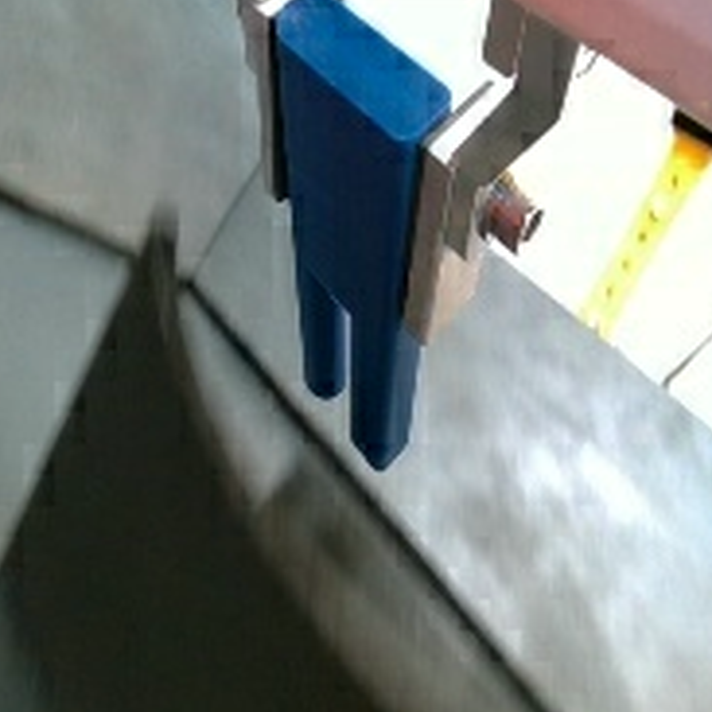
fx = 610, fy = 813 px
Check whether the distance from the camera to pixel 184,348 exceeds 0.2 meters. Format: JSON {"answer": false}
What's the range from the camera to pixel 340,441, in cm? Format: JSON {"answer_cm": 36.0}
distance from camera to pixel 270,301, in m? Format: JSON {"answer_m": 0.421}
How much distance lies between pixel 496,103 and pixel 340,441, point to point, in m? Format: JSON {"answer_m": 0.265}
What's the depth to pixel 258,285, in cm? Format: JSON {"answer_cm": 42.9}
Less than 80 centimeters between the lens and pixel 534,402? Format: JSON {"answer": true}
